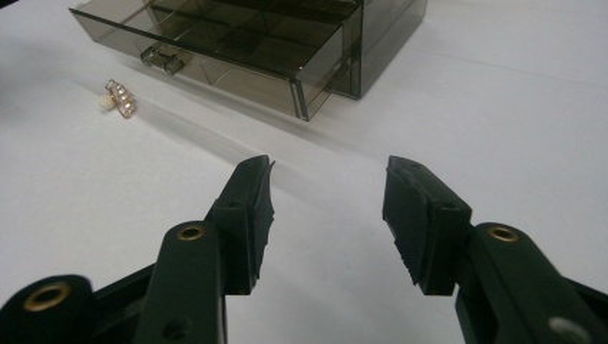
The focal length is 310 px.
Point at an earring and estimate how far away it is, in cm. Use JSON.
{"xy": [119, 99], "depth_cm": 25.9}
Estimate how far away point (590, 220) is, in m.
0.16
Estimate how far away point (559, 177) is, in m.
0.17
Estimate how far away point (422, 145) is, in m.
0.20
